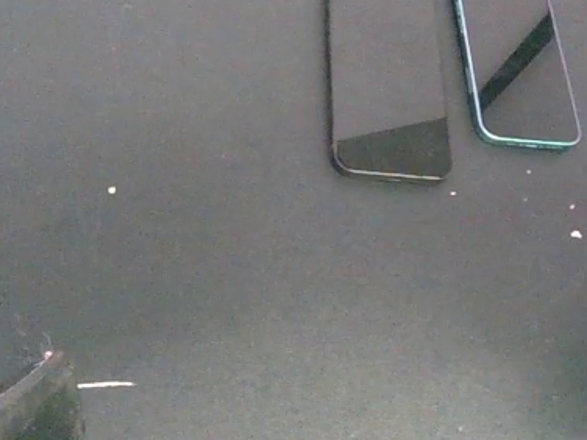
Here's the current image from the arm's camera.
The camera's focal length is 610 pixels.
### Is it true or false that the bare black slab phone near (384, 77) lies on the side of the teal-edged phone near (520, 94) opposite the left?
false

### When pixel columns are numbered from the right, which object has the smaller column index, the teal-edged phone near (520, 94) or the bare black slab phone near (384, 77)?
the teal-edged phone

